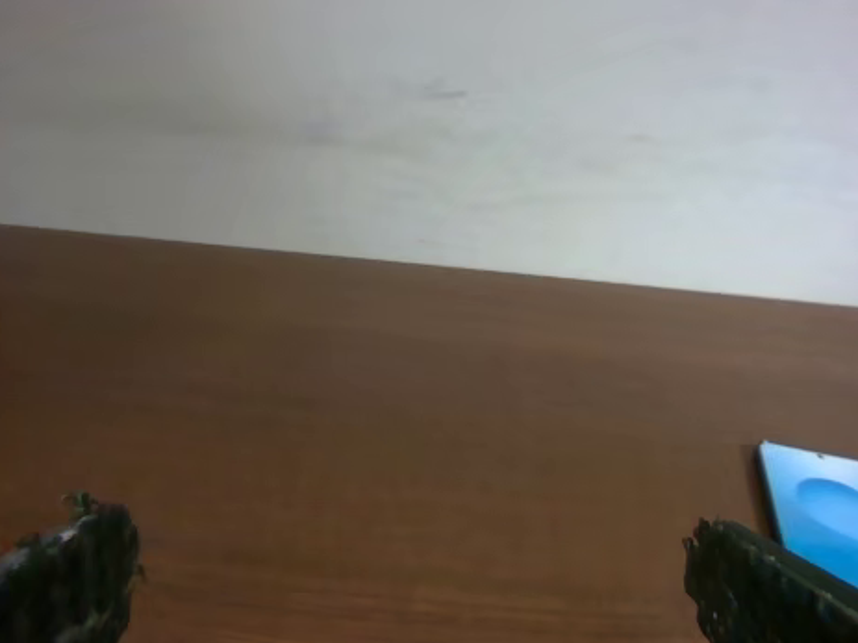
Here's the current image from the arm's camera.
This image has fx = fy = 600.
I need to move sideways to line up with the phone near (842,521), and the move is 0.23 m to the right.
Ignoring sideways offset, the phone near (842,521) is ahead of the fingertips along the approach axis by 0.18 m.
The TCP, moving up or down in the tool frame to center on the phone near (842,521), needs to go 0.17 m down.
